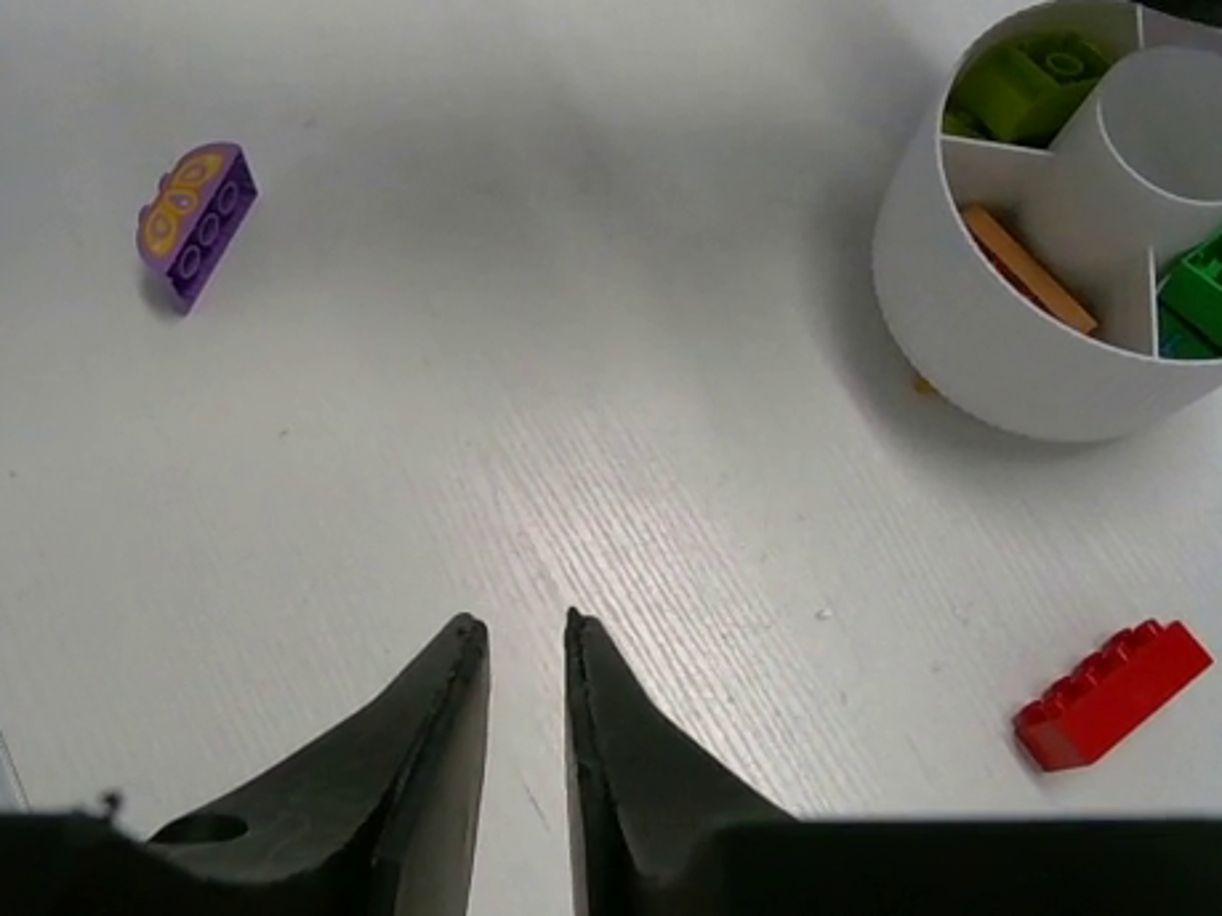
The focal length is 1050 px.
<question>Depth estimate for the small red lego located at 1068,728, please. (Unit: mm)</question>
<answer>360 millimetres</answer>
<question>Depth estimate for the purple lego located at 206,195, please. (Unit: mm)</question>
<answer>400 millimetres</answer>
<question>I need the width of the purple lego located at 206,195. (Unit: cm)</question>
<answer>3.4 centimetres</answer>
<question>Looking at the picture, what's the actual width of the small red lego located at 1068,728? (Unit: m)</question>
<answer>0.027 metres</answer>
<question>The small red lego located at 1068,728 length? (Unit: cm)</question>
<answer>7.0 centimetres</answer>
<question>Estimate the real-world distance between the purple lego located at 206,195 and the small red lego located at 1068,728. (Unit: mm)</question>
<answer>373 millimetres</answer>
